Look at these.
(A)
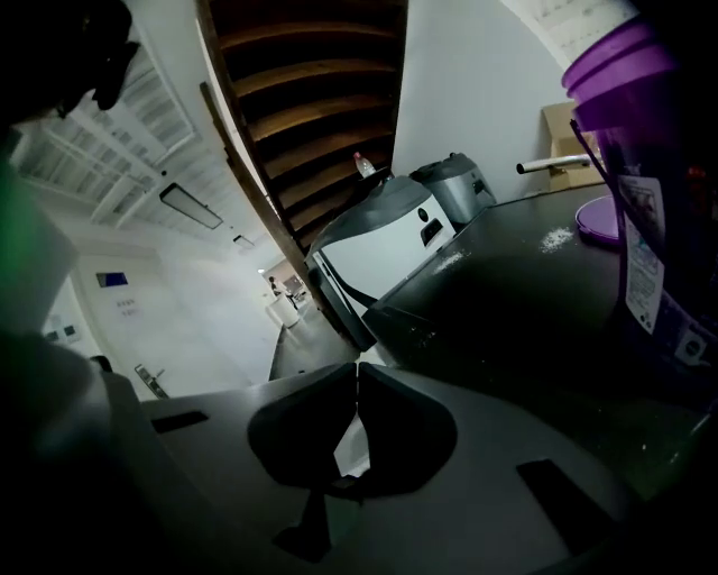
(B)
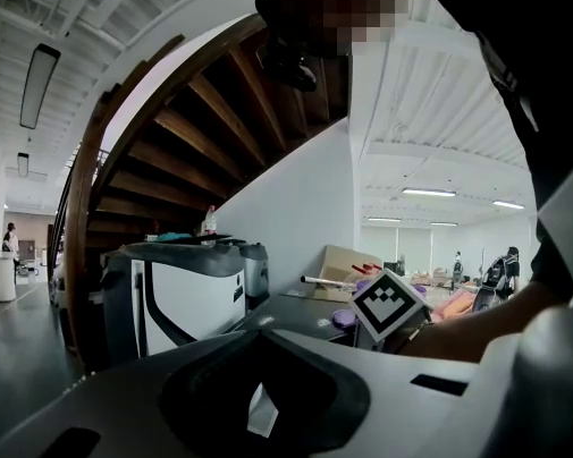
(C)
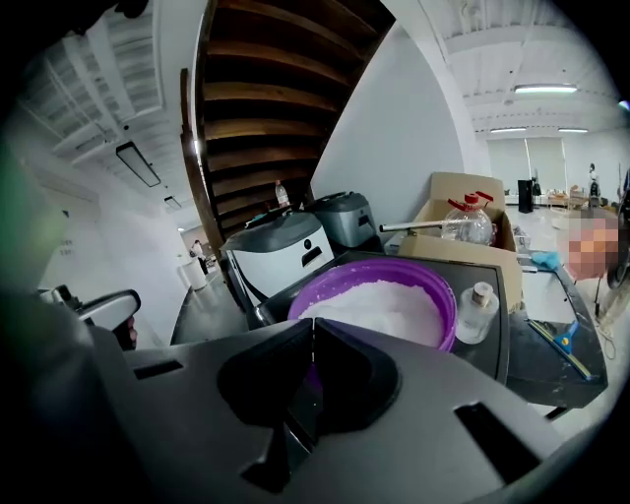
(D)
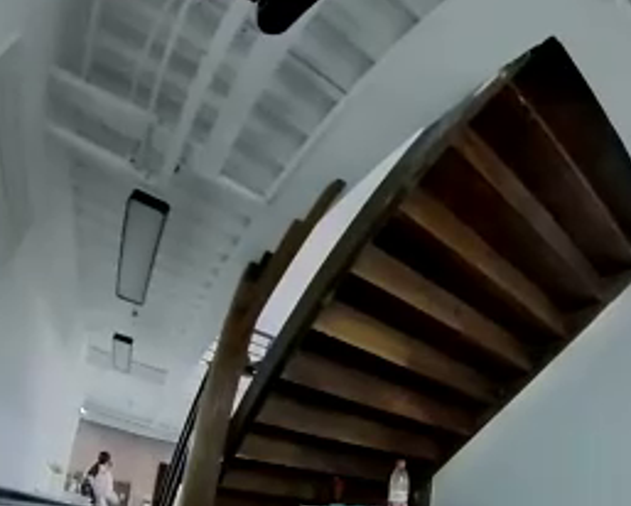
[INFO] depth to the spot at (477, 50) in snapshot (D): 41.8 in.
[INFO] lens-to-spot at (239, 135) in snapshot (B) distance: 48.1 in.
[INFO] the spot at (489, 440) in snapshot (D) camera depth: 67.4 in.
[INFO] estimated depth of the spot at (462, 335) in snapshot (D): 60.6 in.
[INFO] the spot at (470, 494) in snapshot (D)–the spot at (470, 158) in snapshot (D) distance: 68.5 in.
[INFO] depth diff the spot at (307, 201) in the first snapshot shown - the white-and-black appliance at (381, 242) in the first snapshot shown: 34.7 in.
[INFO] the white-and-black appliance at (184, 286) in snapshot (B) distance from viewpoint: 20.1 in.
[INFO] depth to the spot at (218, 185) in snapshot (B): 65.9 in.
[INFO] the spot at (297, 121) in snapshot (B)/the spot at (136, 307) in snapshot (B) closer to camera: The spot at (136, 307) in snapshot (B).
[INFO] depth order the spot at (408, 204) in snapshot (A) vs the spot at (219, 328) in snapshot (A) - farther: The spot at (219, 328) in snapshot (A).
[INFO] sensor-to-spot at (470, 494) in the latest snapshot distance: 64.6 in.
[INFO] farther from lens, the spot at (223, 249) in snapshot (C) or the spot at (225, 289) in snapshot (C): The spot at (225, 289) in snapshot (C).
